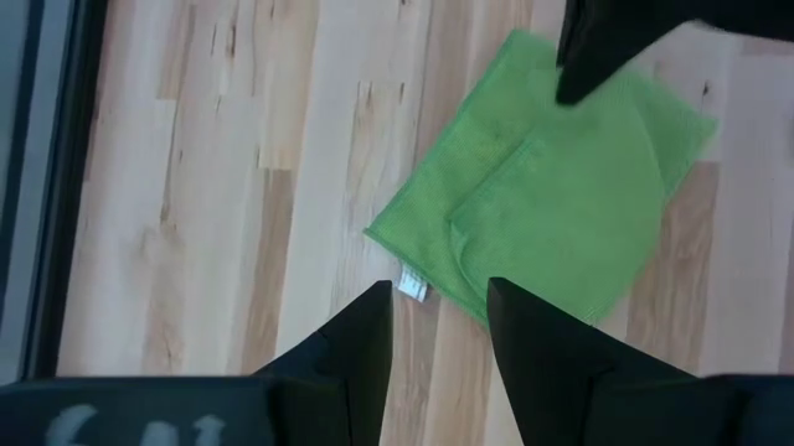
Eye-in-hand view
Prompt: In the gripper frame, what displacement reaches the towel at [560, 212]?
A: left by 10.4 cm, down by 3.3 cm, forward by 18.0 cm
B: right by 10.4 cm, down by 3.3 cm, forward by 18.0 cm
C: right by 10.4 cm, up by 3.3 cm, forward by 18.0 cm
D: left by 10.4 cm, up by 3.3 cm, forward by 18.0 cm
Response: B

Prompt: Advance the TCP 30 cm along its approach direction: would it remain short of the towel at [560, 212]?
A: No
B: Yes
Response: A

